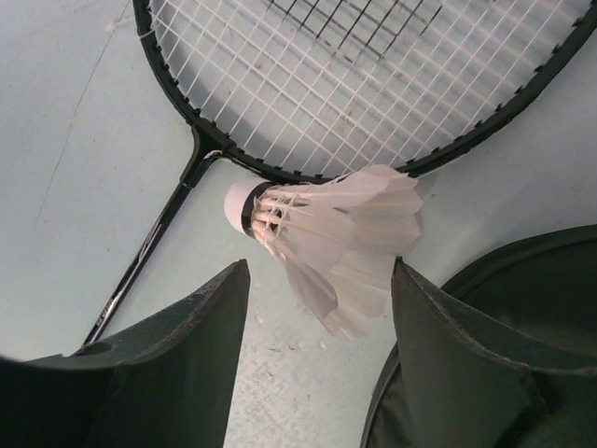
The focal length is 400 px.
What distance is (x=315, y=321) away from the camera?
194mm

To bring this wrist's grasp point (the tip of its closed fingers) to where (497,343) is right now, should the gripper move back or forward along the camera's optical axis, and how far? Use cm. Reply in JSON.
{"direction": "back", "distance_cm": 7.5}

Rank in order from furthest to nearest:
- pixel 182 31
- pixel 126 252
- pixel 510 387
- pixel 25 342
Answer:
1. pixel 25 342
2. pixel 126 252
3. pixel 182 31
4. pixel 510 387

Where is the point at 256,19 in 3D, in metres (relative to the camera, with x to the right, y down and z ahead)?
(-0.018, -0.091, 0.180)

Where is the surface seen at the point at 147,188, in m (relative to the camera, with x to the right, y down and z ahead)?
(-0.079, -0.019, 0.218)

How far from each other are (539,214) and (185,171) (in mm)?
159

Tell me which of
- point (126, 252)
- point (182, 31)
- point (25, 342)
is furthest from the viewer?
point (25, 342)

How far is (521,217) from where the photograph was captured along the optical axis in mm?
156

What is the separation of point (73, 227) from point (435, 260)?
202 millimetres

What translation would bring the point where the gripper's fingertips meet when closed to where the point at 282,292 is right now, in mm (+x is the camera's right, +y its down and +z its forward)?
(-15, 17, 49)

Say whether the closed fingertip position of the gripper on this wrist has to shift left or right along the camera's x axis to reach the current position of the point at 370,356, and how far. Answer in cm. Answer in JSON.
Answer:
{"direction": "right", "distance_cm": 2.6}

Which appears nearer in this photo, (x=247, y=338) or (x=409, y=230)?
(x=409, y=230)

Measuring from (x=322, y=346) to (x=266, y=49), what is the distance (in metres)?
0.14

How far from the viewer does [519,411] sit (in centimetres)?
5.2

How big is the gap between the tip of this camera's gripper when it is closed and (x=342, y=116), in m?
0.07

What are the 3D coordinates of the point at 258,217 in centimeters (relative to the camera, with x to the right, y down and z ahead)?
(-1.6, -0.2, 16.3)

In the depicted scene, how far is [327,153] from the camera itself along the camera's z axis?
0.580 feet

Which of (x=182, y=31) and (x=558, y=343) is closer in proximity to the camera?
(x=558, y=343)

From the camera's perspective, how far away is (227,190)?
20.1 cm

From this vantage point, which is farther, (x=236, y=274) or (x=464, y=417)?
(x=236, y=274)

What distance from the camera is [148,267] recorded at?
0.737 ft

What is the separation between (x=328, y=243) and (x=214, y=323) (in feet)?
0.17

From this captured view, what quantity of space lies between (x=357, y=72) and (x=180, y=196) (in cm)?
10.5

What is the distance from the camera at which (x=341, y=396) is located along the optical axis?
0.20 m

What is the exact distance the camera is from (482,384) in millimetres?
63

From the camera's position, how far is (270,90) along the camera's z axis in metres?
0.18
